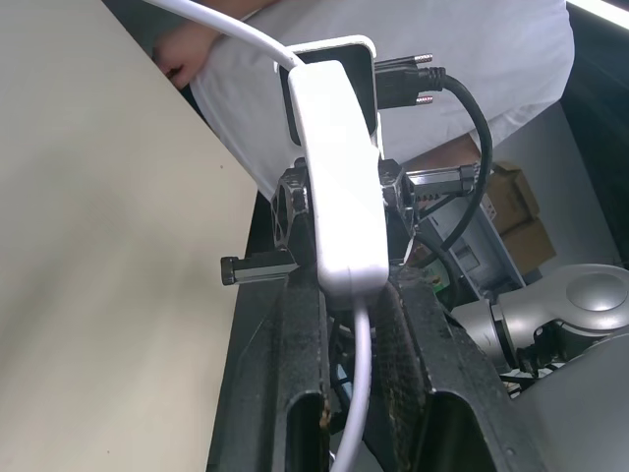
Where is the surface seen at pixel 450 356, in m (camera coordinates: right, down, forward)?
(0.023, 0.020, 0.064)

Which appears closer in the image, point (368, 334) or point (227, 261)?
point (368, 334)

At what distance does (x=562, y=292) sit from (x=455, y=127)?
467 millimetres

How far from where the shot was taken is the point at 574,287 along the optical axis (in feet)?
1.009

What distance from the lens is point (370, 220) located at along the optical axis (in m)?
0.082

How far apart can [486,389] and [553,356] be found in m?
0.306

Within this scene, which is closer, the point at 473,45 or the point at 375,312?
the point at 375,312

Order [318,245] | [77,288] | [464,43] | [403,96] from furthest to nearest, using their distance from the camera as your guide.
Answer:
[464,43], [77,288], [403,96], [318,245]

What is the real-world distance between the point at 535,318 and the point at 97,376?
0.325 meters

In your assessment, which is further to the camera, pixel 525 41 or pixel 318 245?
pixel 525 41

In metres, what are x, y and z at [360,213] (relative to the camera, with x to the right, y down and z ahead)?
(0.010, -0.005, 0.082)

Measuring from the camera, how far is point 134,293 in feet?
1.034

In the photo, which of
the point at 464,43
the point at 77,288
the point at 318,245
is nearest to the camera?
the point at 318,245

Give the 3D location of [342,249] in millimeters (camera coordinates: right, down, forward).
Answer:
(6, 2, 79)

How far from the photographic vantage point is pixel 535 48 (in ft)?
2.059

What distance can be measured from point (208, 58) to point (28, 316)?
0.606m

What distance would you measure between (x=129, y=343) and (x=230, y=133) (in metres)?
0.532

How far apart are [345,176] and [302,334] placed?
36 mm

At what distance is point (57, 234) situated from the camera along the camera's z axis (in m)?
0.275

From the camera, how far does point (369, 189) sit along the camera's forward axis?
0.084m

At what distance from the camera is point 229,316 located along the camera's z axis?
430mm

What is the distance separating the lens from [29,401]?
20.9cm

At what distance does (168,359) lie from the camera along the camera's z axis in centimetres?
31.3
